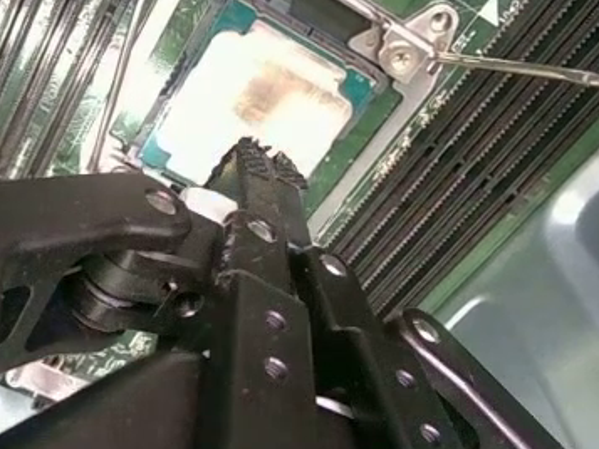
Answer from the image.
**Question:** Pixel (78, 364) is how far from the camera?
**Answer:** 23.4 centimeters

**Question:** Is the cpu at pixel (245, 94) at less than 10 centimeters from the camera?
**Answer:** no

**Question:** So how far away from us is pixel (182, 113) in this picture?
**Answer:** 17.7 centimeters

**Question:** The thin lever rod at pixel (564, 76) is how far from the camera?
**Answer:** 13.8 centimeters

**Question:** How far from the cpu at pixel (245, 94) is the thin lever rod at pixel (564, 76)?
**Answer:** 7.6 centimeters

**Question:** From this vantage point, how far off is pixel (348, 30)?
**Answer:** 17.5 centimeters

